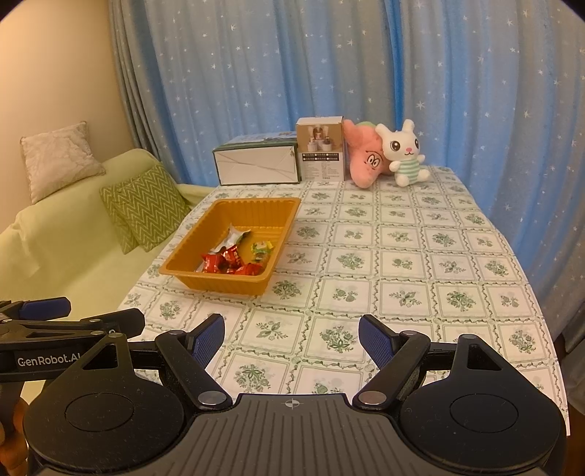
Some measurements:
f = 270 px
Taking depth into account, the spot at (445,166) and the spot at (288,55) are 0.753 metres apart.
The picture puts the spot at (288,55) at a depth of 0.899 metres.
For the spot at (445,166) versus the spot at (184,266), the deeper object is the spot at (445,166).
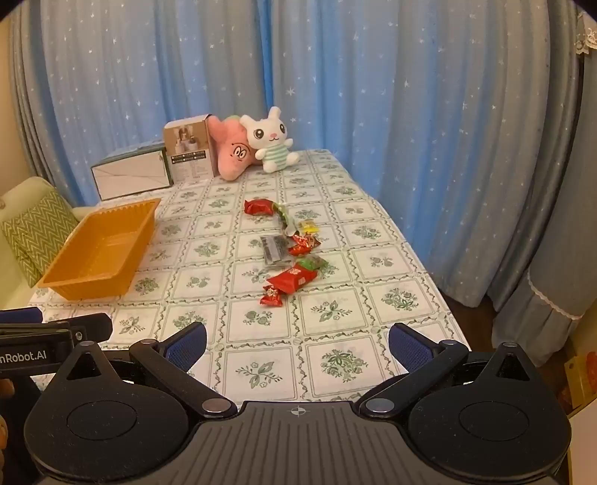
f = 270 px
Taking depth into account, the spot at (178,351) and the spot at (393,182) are 1.066 metres apart.
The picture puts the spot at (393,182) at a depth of 1.017 metres.
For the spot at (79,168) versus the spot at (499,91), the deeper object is the spot at (79,168).
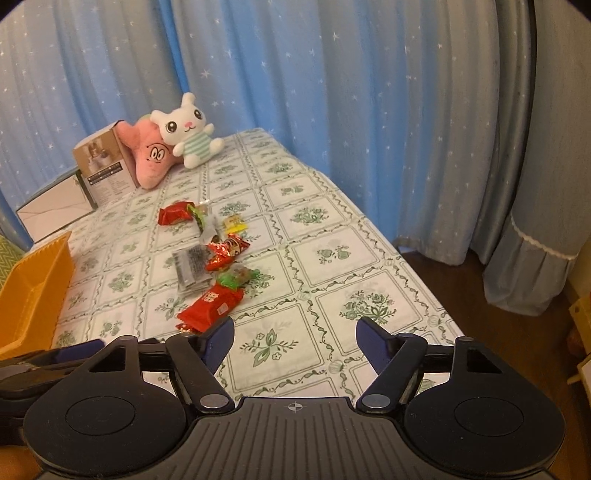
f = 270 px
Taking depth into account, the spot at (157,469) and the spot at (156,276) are 0.364 metres apart.
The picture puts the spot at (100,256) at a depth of 0.424 metres.
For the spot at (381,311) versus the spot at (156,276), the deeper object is the spot at (156,276).
